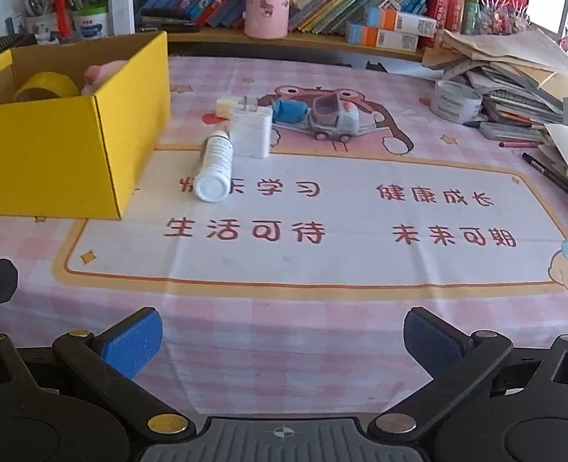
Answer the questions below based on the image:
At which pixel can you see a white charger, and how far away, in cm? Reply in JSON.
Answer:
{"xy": [252, 131], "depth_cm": 39.3}

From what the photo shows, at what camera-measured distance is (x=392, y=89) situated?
622 mm

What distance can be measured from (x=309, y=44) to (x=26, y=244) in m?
0.621

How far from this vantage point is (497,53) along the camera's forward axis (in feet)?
1.743

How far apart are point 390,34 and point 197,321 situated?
0.680m

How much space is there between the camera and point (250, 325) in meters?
0.258

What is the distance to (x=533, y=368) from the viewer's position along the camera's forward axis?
0.240 feet

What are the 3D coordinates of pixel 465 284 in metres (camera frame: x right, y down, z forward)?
(0.150, 0.045, 0.294)

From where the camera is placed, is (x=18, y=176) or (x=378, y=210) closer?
(x=18, y=176)

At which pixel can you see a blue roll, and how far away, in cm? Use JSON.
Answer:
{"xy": [291, 111], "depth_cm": 47.3}

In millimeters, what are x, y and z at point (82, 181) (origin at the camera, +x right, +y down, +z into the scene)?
(-168, -40, 291)

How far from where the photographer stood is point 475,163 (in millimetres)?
449

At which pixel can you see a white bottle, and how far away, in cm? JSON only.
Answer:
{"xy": [215, 167], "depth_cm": 33.6}

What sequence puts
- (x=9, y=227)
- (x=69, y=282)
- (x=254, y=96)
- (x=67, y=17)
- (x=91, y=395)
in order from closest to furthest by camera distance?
(x=91, y=395) → (x=69, y=282) → (x=9, y=227) → (x=254, y=96) → (x=67, y=17)

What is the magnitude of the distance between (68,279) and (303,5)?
0.697 m

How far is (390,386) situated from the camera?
29.1 cm

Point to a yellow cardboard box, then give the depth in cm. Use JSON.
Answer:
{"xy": [36, 154], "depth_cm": 26.8}

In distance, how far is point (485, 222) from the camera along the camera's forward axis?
359 mm

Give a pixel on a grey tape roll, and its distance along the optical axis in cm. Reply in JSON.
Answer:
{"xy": [454, 101], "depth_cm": 52.7}

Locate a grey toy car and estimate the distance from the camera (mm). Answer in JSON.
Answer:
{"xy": [332, 121], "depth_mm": 430}

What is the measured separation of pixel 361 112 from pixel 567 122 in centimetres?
35.5

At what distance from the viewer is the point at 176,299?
26.5cm

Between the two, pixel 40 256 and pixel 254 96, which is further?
pixel 254 96
